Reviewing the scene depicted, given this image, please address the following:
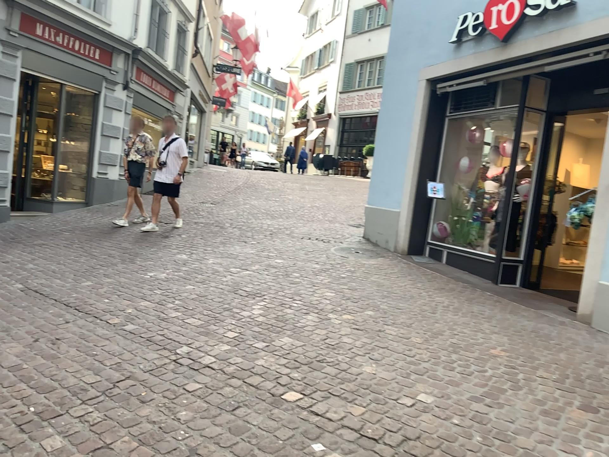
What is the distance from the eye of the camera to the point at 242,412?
8.39 ft

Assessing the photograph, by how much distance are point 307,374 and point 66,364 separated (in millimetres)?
1443

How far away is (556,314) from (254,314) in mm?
2824

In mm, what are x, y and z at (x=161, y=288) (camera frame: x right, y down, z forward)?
(-1309, 562, 4824)

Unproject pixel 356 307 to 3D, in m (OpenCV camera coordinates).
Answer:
(0.50, 0.69, 4.48)

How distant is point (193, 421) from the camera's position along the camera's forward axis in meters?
2.45

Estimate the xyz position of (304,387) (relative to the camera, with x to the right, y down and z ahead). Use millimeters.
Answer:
(27, 890, 2842)

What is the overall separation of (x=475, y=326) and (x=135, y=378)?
2.68 m

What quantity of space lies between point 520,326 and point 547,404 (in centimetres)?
152

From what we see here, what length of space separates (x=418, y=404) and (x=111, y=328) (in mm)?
2232

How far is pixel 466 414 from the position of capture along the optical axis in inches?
103

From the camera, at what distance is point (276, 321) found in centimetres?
397

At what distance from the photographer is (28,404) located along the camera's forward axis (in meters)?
2.56

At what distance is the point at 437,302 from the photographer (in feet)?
15.8

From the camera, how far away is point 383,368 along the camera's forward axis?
316 cm

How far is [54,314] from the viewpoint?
3951mm

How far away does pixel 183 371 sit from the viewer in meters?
3.00
